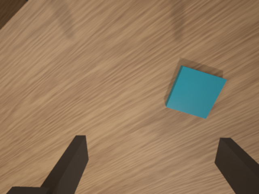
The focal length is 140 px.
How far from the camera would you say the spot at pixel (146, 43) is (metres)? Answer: Estimated at 0.178m.
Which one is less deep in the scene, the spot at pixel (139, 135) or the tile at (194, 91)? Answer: That's the tile at (194, 91).
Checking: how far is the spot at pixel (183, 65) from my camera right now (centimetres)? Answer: It's roughly 18.3cm from the lens.
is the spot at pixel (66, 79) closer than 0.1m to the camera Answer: No
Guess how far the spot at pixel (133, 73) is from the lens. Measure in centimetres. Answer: It's 19.1cm away.
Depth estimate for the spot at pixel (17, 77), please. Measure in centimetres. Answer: Somewhere near 20.4cm.
